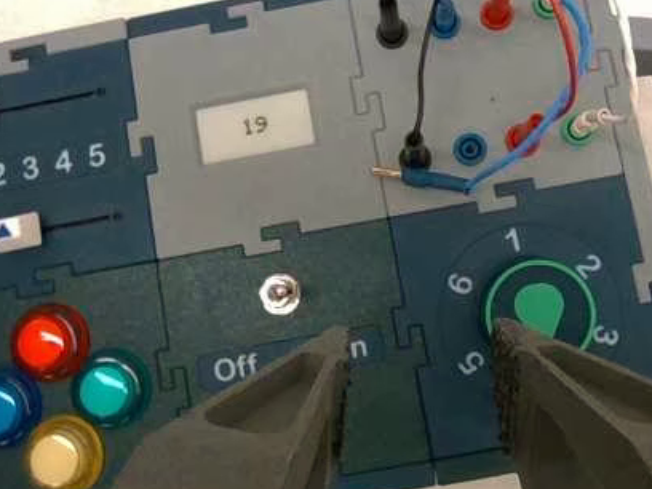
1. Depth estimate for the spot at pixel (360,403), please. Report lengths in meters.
~0.272 m
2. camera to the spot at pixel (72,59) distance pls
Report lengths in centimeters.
~30.3 cm
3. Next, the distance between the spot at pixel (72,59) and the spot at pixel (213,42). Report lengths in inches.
~2.5 in
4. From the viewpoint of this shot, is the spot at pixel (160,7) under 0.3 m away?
No
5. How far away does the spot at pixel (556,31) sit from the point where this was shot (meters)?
~0.275 m
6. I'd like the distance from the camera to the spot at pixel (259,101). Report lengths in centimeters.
~29.0 cm
